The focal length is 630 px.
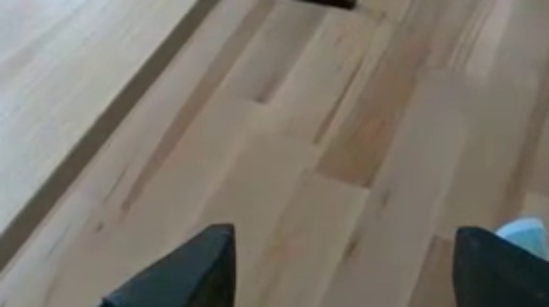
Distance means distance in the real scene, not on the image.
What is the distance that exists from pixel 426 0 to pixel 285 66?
0.131m

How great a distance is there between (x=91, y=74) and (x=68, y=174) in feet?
0.153

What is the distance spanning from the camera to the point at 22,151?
23.3 cm

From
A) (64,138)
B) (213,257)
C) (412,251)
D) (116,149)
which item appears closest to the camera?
(213,257)

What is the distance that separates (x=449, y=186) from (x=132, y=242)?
19.4 centimetres

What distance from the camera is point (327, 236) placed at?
0.365m

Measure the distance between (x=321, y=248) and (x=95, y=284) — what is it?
0.131m

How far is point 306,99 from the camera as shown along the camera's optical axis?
1.438ft

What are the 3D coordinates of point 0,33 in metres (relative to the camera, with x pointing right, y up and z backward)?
(-0.121, 0.053, -0.281)

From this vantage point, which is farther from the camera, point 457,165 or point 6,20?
point 457,165

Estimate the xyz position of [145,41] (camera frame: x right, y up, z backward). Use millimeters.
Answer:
(-54, 47, -266)

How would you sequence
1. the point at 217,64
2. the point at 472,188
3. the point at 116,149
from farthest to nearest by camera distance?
the point at 217,64 > the point at 116,149 > the point at 472,188

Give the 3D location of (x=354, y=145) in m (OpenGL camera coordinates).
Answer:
(0.052, 0.005, -0.407)

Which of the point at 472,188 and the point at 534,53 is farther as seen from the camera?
the point at 534,53

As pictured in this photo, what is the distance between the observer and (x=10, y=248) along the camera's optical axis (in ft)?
0.699

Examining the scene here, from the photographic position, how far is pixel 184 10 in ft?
0.909

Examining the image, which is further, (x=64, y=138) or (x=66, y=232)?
(x=66, y=232)

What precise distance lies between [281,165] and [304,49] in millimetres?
112

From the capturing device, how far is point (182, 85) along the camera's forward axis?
46.1 cm

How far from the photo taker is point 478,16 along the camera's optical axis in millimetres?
475

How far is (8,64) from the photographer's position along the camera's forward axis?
0.874 ft

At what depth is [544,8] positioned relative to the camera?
1.554ft

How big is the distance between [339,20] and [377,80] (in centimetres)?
7.4
